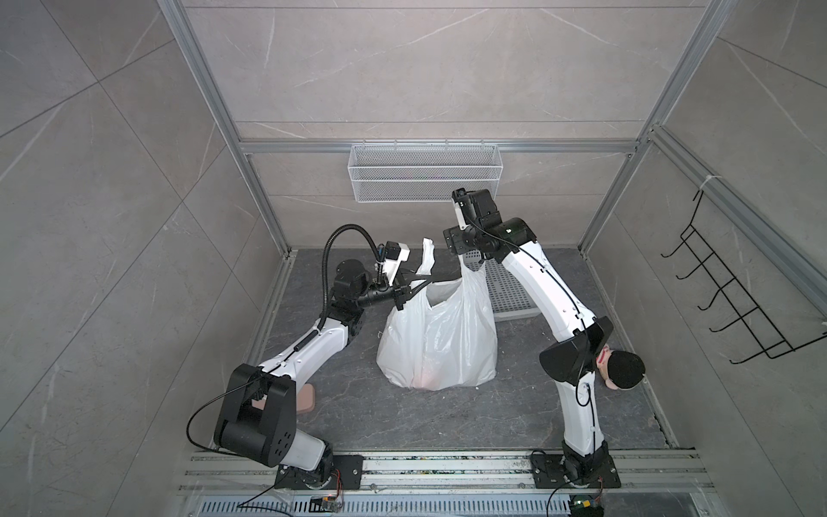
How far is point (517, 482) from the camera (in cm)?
74.5
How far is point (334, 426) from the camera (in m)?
0.82
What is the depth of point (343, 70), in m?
0.79
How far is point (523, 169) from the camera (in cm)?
101.6
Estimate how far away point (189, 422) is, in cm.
40.8
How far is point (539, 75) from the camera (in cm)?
80.4
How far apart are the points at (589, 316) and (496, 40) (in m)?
0.67
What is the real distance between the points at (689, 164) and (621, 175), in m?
0.25
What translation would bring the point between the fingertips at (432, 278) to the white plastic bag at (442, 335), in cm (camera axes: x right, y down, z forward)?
2.9, 14.9, 7.8
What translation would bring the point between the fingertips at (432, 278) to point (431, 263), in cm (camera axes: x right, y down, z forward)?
-0.3, -3.5, -3.8
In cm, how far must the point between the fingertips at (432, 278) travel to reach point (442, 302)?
10.4
